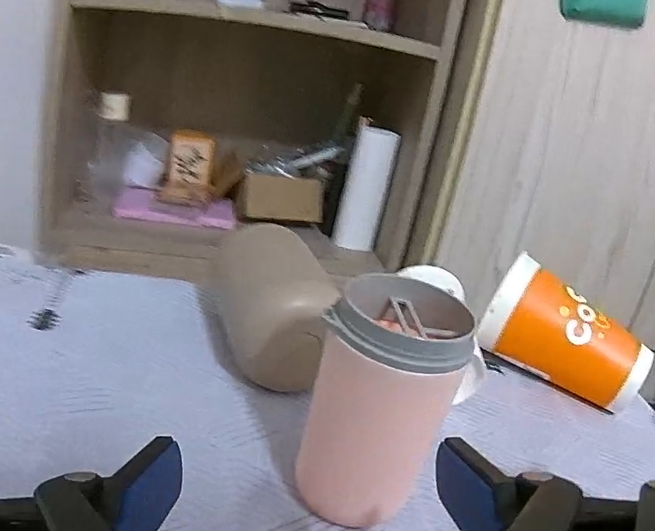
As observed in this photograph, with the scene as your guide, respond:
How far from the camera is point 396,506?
0.866 ft

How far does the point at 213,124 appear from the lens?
3.130 feet

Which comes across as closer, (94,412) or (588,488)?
(94,412)

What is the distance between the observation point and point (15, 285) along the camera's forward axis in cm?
39.7

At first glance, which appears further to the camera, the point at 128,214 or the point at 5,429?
the point at 128,214

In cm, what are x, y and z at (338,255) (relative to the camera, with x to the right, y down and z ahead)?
(1.6, -1.5, 83.4)

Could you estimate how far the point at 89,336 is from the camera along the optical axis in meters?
0.36

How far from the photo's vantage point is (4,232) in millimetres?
1010

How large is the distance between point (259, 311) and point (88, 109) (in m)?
0.59

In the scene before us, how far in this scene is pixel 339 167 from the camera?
33.66 inches

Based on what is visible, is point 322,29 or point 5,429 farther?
point 322,29

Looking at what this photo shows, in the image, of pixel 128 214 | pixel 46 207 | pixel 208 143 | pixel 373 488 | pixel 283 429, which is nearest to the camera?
pixel 373 488

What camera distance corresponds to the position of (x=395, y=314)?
255mm

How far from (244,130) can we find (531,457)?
2.528ft

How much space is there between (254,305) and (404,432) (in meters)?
0.14

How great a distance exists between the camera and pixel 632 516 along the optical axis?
84mm

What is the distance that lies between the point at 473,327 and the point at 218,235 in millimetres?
615

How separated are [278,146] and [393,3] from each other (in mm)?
317

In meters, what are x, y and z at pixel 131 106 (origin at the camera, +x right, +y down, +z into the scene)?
(-0.324, -0.271, 0.905)

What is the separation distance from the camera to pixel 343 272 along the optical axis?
0.79m

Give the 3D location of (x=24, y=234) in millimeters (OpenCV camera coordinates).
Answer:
(-591, -70, 1023)

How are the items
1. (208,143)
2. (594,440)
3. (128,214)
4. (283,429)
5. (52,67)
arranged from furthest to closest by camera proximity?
(208,143) > (128,214) > (52,67) > (594,440) > (283,429)

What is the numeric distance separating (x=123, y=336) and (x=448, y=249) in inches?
18.86
